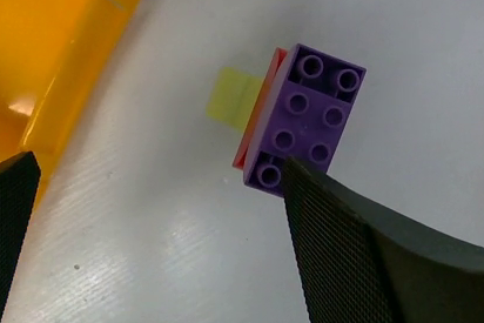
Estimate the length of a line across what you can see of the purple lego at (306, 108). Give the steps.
Actual span ≈ 6.1 cm
Opposite edges: (274, 193), (327, 56)
Apparent span = √((327 - 274)² + (193 - 56)²) = 147 px
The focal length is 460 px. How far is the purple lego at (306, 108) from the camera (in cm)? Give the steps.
Distance from the camera = focal length · actual span / apparent span = 460 · 6.1 / 147 = 19.1 cm
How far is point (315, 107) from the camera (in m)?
0.190
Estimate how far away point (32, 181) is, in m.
0.146
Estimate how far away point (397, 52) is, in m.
0.284
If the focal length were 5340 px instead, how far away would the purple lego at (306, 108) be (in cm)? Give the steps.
Distance from the camera = focal length · actual span / apparent span = 5340 · 6.1 / 147 = 221.6 cm
